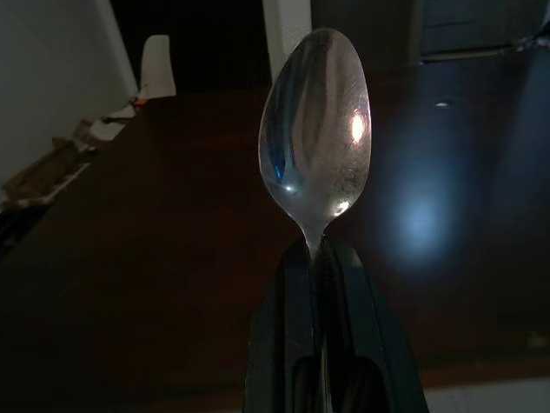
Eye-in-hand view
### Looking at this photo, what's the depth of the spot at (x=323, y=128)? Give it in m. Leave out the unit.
0.114

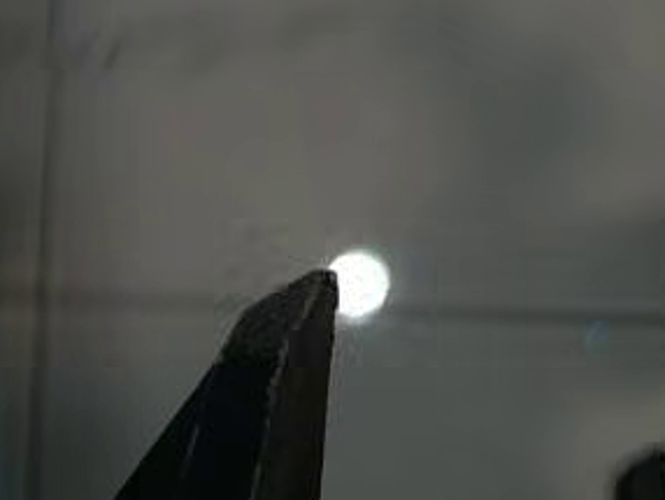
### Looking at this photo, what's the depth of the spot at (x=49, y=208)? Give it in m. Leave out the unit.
0.751

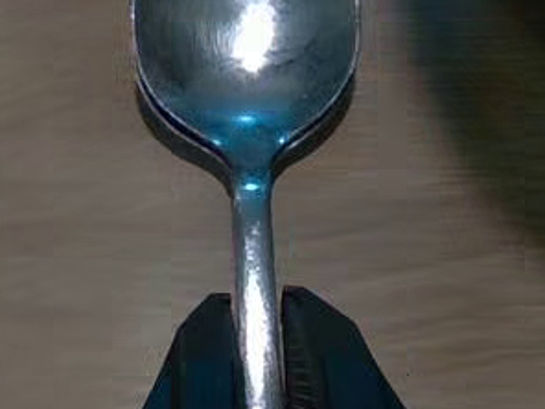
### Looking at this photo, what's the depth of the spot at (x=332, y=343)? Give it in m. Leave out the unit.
0.093

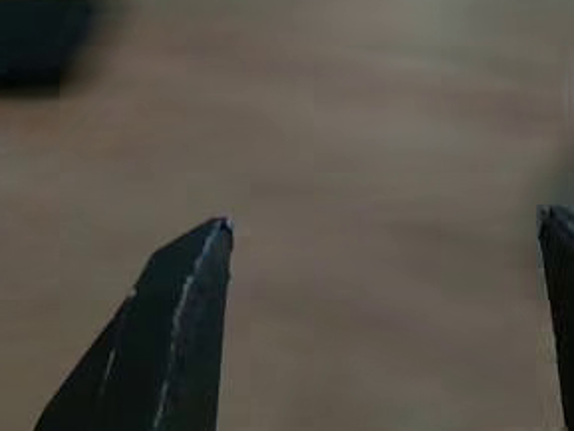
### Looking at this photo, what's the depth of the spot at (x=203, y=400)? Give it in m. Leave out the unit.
0.093

